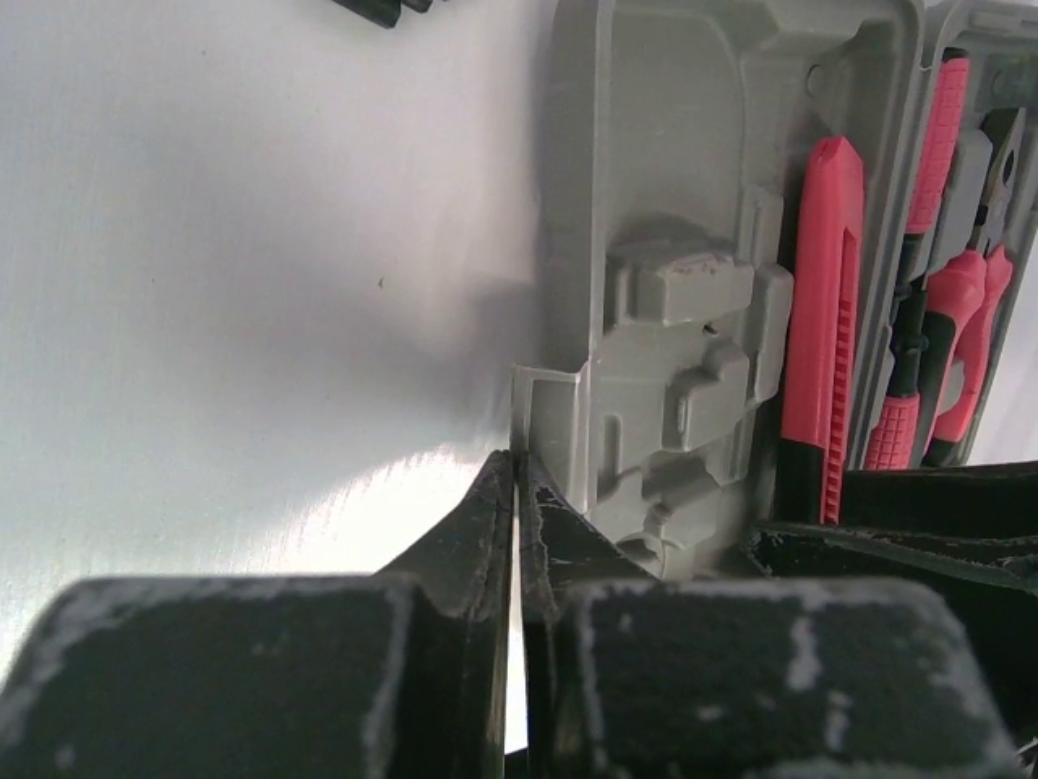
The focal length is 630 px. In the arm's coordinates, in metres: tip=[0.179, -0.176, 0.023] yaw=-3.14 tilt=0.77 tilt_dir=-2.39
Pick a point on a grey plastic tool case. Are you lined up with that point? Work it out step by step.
Grey plastic tool case: at (690, 109)
Spot straight below the gripper: (475, 442)
Error right in the image ≈ 0.064 m
Error up in the image ≈ 0.079 m
Image right, in the arm's axes = (cos(yaw), sin(yaw)) = (cos(-3.14), sin(-3.14)) = (-1.000, -0.002)
Image up, in the arm's axes = (-sin(yaw), cos(yaw)) = (0.002, -1.000)
Move = error right × image right + error up × image up = 0.064 × (-1.000, -0.002) + 0.079 × (0.002, -1.000) = (-0.064, -0.079) m
New position = tip + move = (0.179, -0.176) + (-0.064, -0.079) = (0.115, -0.255) m
Distance to move = √((-0.064)² + (-0.079)²) = 0.102 m
Lined up (within 0.02 m)? 0.102 ≥ 0.02, so no
